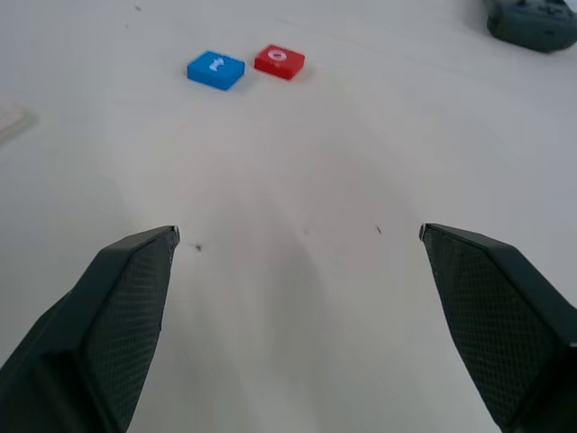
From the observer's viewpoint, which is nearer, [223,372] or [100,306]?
[100,306]

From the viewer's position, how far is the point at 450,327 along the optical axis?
0.288 ft

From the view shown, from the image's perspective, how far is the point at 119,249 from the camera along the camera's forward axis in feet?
0.246

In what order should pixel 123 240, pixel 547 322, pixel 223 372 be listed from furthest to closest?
pixel 223 372
pixel 123 240
pixel 547 322

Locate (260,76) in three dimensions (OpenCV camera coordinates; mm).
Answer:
(-18, -113, 284)

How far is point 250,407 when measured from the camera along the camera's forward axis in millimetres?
125

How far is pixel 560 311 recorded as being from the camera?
6.0 cm

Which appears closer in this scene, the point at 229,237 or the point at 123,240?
the point at 123,240

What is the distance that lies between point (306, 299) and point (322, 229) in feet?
0.139

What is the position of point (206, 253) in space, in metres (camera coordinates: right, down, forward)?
(-0.036, 0.017, 0.168)

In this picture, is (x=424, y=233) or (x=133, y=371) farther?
(x=424, y=233)

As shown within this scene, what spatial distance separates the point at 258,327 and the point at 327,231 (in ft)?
0.208

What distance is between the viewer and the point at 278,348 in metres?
0.142

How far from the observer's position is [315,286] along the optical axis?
163mm

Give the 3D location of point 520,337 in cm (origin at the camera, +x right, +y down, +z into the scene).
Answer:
(4.3, 2.2, 6.3)

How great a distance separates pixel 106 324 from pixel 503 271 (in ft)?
0.244

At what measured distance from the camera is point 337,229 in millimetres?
186

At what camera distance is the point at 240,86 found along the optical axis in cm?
27.1

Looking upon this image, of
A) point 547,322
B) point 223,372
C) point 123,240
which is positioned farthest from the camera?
point 223,372

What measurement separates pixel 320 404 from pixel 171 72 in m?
0.252

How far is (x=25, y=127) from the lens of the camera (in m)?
0.205

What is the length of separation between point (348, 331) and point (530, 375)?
0.090m

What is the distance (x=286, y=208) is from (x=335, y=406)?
100mm
